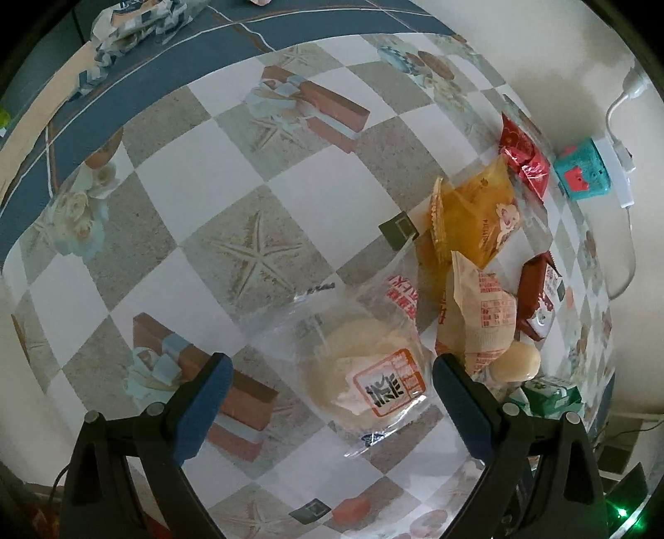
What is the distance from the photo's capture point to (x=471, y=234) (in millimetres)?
128

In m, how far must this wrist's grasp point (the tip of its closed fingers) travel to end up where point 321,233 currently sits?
0.065

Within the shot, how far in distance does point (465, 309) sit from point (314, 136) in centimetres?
13.6

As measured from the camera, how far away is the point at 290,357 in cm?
13.2

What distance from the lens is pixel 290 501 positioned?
4.73 inches

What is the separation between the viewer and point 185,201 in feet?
0.401

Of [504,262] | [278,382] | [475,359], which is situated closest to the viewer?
[475,359]

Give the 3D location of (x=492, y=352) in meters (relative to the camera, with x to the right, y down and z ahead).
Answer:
(0.075, 0.031, 0.098)

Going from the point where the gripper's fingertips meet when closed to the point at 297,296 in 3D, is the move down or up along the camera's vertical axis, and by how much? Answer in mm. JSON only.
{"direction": "up", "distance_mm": 29}

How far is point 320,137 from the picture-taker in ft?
0.481

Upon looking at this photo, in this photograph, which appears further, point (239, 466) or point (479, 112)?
point (479, 112)

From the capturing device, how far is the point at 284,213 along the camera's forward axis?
0.449ft

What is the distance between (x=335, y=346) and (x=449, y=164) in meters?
0.172

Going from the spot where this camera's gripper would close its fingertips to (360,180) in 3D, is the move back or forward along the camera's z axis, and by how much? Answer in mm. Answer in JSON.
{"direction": "forward", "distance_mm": 20}

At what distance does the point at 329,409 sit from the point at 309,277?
0.228 ft

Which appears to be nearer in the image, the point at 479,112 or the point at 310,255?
the point at 310,255

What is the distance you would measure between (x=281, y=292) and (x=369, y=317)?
55mm

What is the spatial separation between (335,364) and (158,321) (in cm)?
9.7

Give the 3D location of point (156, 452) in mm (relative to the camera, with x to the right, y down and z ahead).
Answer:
(-48, 46, 46)

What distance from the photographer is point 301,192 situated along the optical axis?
0.461 ft

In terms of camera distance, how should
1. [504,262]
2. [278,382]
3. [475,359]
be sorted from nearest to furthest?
1. [475,359]
2. [278,382]
3. [504,262]

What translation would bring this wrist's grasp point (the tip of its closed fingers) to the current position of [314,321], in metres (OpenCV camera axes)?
(-0.009, -0.015, 0.005)

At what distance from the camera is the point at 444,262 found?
0.492 ft

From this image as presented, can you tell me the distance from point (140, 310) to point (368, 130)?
0.187m

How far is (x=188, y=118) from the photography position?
0.405 ft

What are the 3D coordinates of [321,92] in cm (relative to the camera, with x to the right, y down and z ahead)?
(-0.7, -14.3, 15.0)
